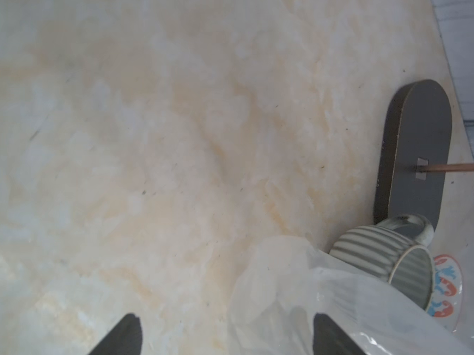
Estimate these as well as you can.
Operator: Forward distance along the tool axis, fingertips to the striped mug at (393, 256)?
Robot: The striped mug at (393, 256) is 10.4 cm ahead.
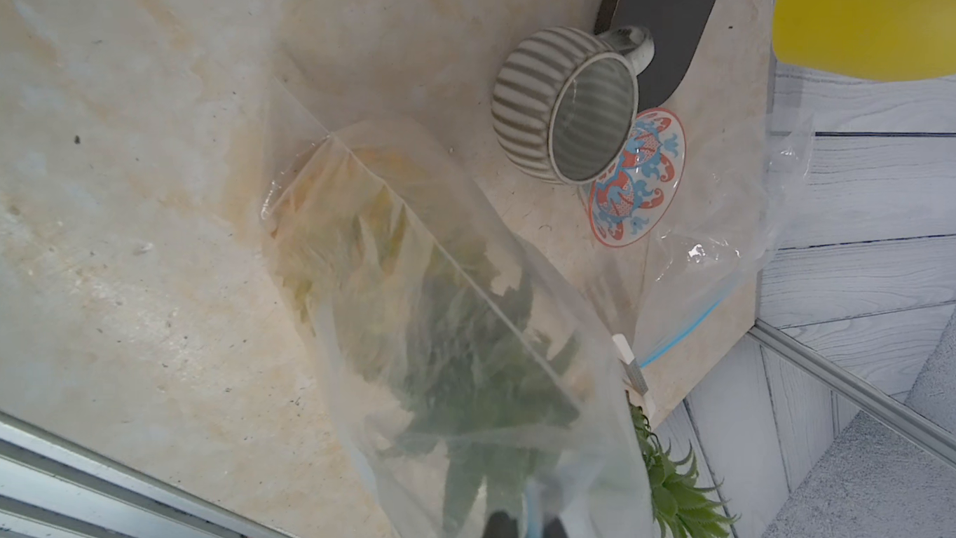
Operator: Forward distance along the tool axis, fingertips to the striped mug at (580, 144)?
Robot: The striped mug at (580, 144) is 29.0 cm ahead.
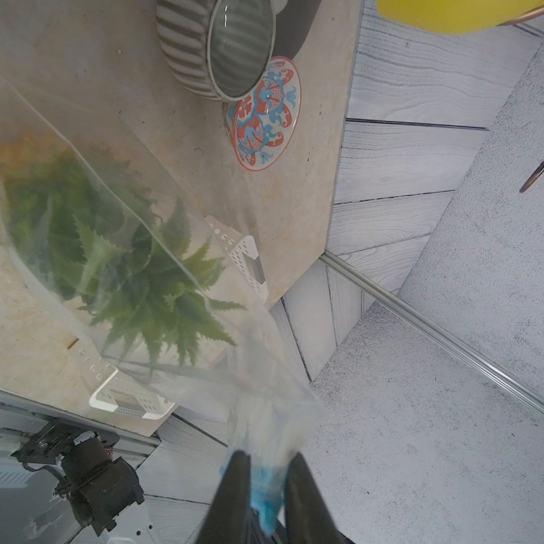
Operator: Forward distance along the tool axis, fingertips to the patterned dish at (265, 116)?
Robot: The patterned dish at (265, 116) is 37.7 cm ahead.
